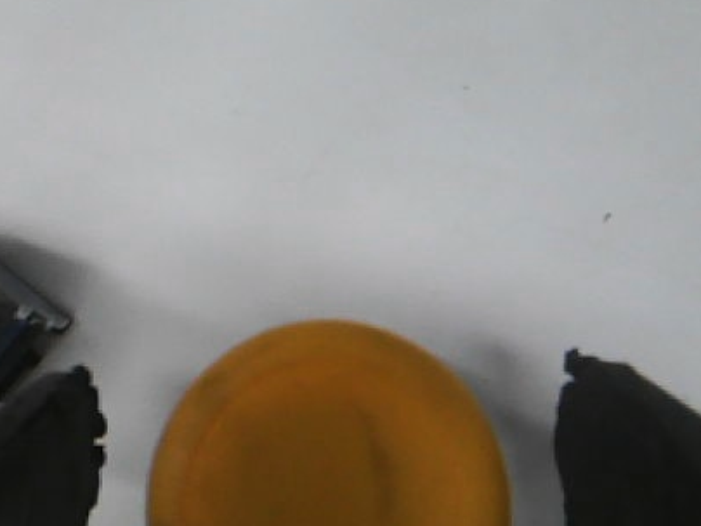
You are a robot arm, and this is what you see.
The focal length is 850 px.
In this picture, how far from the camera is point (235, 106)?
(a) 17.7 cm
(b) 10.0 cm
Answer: a
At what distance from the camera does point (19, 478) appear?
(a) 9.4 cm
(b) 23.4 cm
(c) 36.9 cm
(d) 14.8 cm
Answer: a
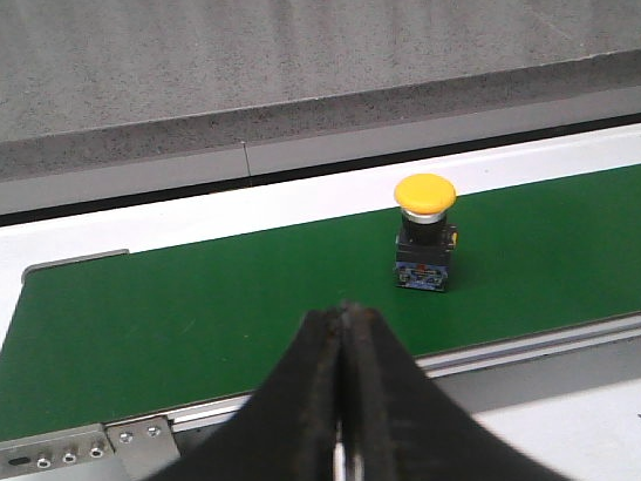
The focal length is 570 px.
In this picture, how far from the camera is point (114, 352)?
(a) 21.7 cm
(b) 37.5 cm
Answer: b
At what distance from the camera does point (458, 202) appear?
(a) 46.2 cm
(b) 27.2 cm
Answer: a
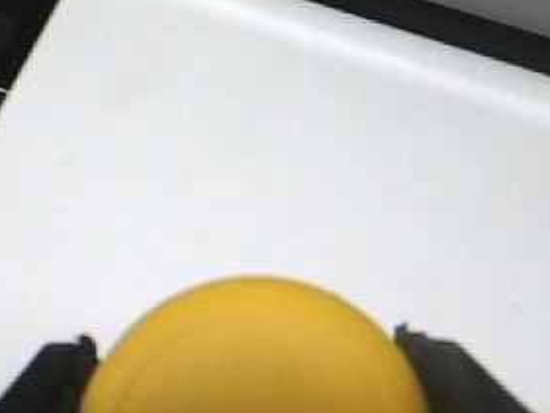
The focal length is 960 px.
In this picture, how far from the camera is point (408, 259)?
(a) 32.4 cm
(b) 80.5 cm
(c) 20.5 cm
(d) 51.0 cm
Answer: a
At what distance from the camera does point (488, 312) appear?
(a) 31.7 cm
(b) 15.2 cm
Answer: a
